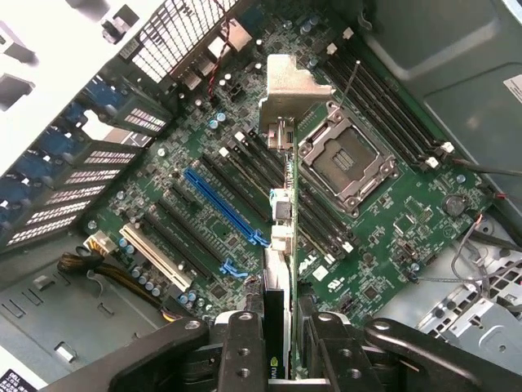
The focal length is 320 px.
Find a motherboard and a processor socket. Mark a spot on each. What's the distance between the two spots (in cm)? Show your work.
Motherboard: at (189, 210), depth: about 31.7 cm
Processor socket: at (345, 159), depth: about 31.5 cm
Difference in the image plane: about 16.1 cm
Depth difference = 31.7 - 31.5 = 0.2 cm
Total distance = sqrt(difference in the image plane^2 + depth difference^2) = sqrt(16.1^2 + 0.2^2) = 16.1 cm
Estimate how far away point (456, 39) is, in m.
0.22
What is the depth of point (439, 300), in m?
0.35
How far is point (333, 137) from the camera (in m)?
0.31
